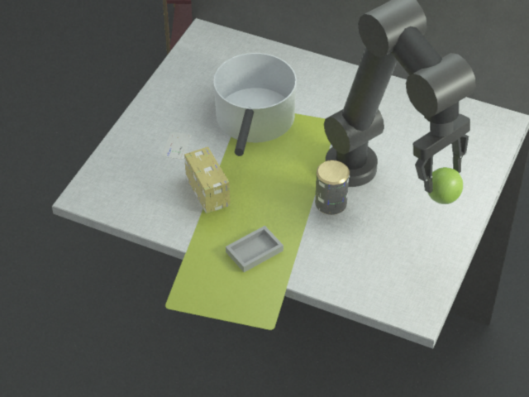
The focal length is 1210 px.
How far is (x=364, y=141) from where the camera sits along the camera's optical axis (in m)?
2.746

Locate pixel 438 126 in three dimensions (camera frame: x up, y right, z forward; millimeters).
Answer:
(145, 353, 2453)

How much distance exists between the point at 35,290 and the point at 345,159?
133.4 centimetres

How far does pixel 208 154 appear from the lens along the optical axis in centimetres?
279.2

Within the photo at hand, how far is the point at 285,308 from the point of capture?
3.670 meters

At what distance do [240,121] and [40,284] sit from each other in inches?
45.37

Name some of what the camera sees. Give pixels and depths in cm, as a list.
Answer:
- tray (254, 248): 270.1 cm
- can (331, 187): 269.9 cm

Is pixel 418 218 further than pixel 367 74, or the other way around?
pixel 418 218

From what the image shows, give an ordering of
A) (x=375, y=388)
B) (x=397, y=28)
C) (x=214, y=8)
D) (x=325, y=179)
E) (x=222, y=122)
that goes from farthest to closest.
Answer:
1. (x=375, y=388)
2. (x=214, y=8)
3. (x=222, y=122)
4. (x=325, y=179)
5. (x=397, y=28)

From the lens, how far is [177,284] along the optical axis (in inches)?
103.82

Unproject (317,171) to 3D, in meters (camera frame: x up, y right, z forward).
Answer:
(0.060, 0.120, 2.714)

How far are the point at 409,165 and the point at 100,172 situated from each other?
73.4 centimetres

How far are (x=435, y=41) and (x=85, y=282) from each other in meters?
1.404

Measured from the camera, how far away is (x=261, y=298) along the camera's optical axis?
2.609 metres

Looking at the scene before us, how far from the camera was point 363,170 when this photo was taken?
281.8 cm

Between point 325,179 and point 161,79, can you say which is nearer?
point 325,179

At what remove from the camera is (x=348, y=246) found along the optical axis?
270.8cm

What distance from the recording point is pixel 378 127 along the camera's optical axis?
2749 mm
